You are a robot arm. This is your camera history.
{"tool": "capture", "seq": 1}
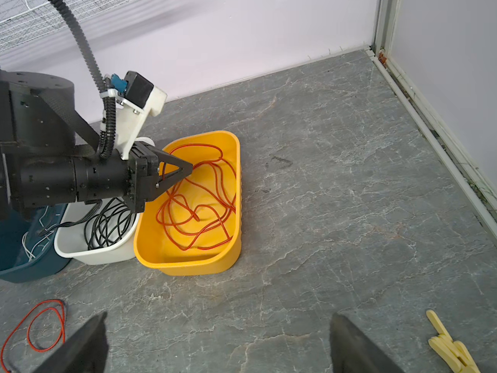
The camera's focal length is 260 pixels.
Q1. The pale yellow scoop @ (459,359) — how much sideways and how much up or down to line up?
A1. Slide 9.2 in right and 6.6 in down.

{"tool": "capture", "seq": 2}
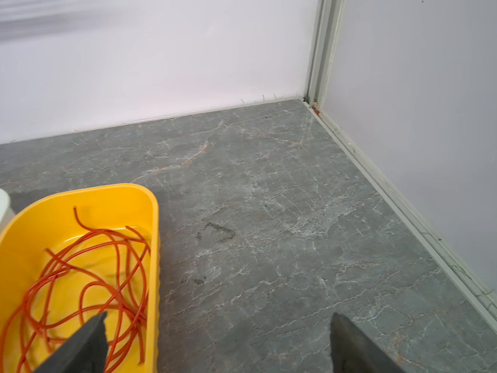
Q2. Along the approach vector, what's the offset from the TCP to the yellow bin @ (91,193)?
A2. The yellow bin @ (91,193) is 8.2 in ahead.

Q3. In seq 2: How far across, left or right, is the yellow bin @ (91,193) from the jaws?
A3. Just about 5.8 in left.

